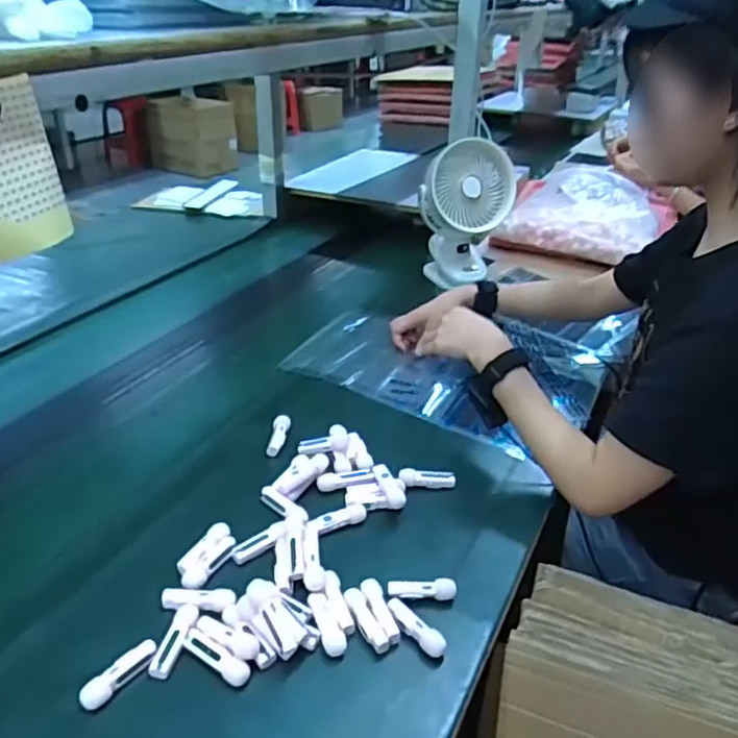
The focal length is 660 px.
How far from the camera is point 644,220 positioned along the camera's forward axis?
135.9 cm

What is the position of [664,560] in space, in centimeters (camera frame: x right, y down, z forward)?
(35.8, 23.2, 80.0)

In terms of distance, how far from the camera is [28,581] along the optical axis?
2.064 feet

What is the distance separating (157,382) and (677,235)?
72.8 centimetres

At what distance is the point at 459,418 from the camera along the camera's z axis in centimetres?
85.3

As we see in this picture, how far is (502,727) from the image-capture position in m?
0.673

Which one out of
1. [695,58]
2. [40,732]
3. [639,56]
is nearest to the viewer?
[40,732]

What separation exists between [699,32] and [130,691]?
0.755m

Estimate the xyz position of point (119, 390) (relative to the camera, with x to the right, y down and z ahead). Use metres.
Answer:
(-0.351, 0.030, 0.928)

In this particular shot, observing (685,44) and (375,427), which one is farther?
(375,427)

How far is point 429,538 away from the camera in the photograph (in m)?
0.726

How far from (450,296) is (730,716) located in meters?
0.631

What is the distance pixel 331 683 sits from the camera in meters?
0.557

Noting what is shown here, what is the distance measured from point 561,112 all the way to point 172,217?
1.627 metres

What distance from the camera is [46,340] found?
107.3cm

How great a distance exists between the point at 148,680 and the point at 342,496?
0.877 feet

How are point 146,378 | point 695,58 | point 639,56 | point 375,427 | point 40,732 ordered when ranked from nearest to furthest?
point 40,732 → point 695,58 → point 639,56 → point 375,427 → point 146,378

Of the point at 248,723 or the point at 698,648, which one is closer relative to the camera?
the point at 248,723

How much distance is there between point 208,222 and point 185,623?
114.9 centimetres

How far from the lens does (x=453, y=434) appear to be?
852 millimetres

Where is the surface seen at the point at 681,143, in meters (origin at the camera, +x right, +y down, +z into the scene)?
(0.310, -0.224, 0.655)

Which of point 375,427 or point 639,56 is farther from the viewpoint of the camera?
point 375,427

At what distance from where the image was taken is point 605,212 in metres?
1.353
